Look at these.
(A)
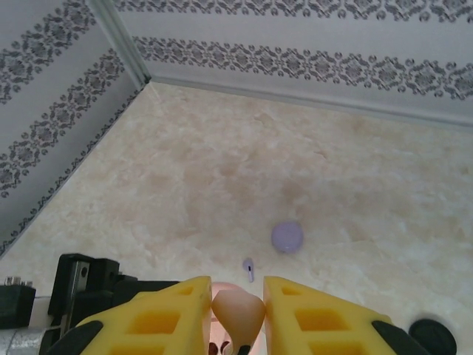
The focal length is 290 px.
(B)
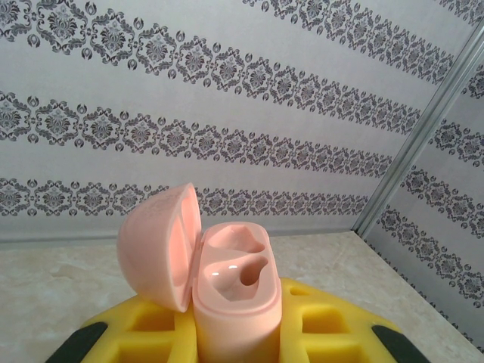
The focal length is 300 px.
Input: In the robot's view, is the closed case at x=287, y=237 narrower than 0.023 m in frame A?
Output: No
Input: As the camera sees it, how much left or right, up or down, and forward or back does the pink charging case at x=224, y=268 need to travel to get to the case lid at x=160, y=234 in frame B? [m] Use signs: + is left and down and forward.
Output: +0.014, -0.011, -0.009
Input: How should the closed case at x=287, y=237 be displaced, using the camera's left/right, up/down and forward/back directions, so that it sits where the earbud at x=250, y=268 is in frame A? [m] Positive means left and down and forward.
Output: +0.057, +0.047, -0.003
